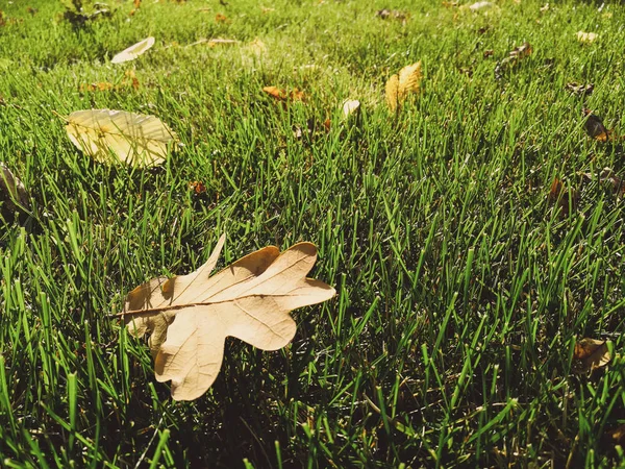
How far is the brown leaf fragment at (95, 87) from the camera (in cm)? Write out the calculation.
Endpoints: (79, 88), (114, 85)
Real size ≈ 3.6 cm
Size in the image = √((114 − 79)² + (88 − 85)²) = 35 px
Focal length ≈ 510 px
Distance from the camera = focal length × real size / size in the image = 510 × 3.6 / 35 = 52.5 cm
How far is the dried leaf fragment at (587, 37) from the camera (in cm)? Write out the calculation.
Endpoints: (576, 35), (597, 37)
Real size ≈ 2.7 cm
Size in the image = √((597 − 576)² + (37 − 35)²) = 21 px
Distance from the camera = focal length × real size / size in the image = 510 × 2.7 / 21 = 65.6 cm
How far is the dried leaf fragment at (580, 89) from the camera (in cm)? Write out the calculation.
Endpoints: (565, 88), (593, 89)
Real size ≈ 2.6 cm
Size in the image = √((593 − 565)² + (89 − 88)²) = 28 px
Distance from the camera = focal length × real size / size in the image = 510 × 2.6 / 28 = 47.4 cm
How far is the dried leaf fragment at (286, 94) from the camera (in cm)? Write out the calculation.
Endpoints: (263, 91), (305, 96)
Real size ≈ 4.0 cm
Size in the image = √((305 − 263)² + (96 − 91)²) = 42 px
Distance from the camera = focal length × real size / size in the image = 510 × 4.0 / 42 = 48.6 cm
